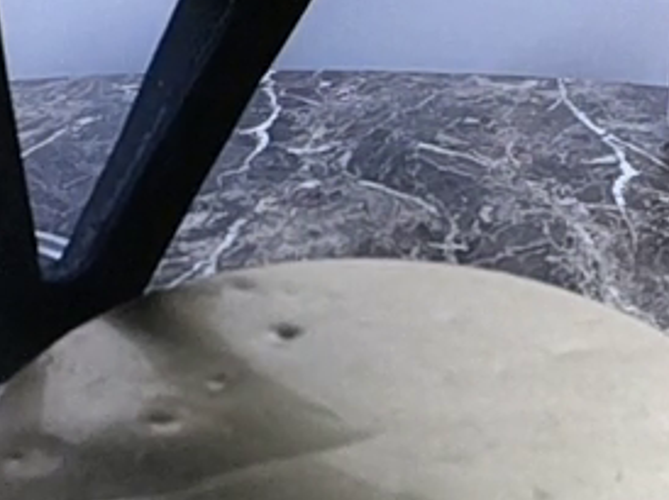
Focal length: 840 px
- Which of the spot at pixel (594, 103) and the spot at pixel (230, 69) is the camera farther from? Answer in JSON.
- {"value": "spot at pixel (594, 103)"}
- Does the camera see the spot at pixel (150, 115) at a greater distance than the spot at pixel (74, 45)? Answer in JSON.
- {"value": false}
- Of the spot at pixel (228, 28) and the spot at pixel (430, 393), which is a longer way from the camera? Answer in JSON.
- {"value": "spot at pixel (228, 28)"}
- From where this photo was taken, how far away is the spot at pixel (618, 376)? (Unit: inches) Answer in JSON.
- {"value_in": 3.4}
